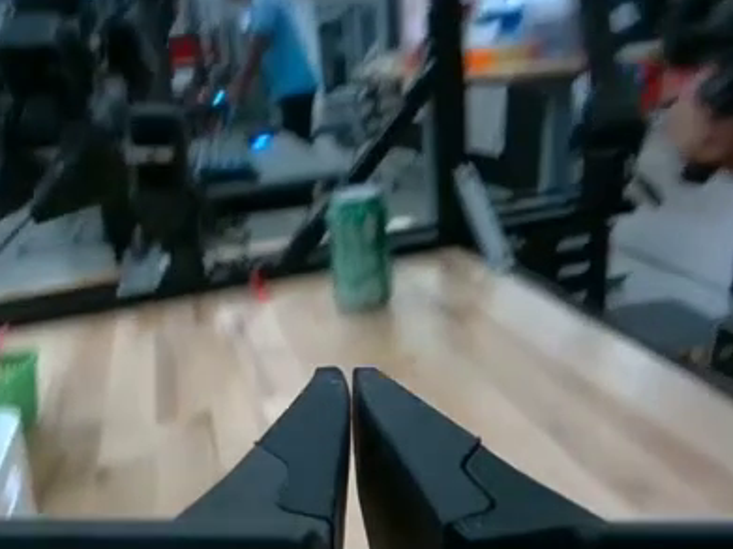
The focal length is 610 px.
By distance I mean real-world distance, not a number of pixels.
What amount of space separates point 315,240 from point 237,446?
0.40 m

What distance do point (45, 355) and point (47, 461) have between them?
0.689 feet

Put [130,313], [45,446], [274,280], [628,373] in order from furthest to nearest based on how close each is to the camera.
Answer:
[274,280], [130,313], [628,373], [45,446]

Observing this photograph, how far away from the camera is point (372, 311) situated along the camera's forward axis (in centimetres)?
65.5

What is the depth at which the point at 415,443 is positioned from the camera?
7.7cm

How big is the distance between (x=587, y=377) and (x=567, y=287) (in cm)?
42.9

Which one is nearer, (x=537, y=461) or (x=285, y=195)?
(x=537, y=461)

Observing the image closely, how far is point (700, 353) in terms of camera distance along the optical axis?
1.603ft

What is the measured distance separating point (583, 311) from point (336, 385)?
22.05 inches

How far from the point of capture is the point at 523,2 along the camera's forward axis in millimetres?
2977

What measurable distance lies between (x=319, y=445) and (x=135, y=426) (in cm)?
44.7

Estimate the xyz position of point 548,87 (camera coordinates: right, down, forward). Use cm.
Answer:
(87.4, -91.4, 310.1)

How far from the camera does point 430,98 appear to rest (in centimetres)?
78.1

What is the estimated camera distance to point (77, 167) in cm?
36.9

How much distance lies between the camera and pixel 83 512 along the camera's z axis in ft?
1.23

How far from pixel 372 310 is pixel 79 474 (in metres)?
0.34

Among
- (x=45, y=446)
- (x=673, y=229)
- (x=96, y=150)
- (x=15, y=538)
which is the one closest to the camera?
(x=15, y=538)

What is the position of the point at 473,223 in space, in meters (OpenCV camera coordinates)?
(0.133, -0.064, 0.796)

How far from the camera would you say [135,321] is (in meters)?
0.68

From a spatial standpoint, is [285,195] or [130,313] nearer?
[130,313]

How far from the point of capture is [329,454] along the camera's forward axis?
0.235 feet

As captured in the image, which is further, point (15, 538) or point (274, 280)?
point (274, 280)

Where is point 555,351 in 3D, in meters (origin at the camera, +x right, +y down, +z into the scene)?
(0.161, 0.067, 0.544)
